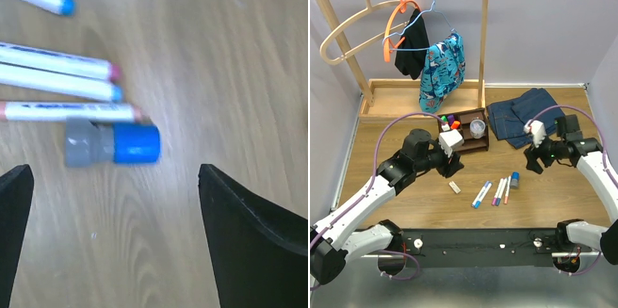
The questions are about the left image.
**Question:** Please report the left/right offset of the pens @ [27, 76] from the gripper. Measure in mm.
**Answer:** 60 mm to the left.

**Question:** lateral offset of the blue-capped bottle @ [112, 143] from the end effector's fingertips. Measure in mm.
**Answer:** 4 mm to the left.

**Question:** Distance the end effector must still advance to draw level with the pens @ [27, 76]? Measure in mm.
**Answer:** Around 102 mm.

